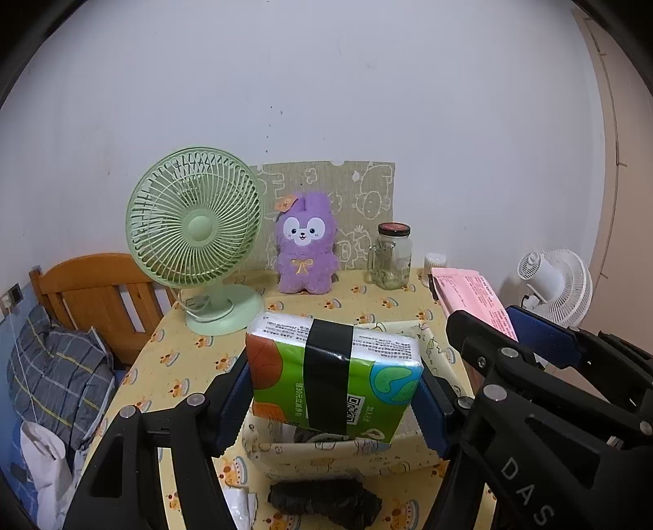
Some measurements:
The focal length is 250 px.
How far back from the lens is the surface at (376, 155) (cm)? -> 53.6 cm
Please tell me whether the surface at (238, 160) or the surface at (511, 184) is farther from the camera. -> the surface at (511, 184)
What distance separates the surface at (341, 375) from the camera (cm)? -> 9.1 cm
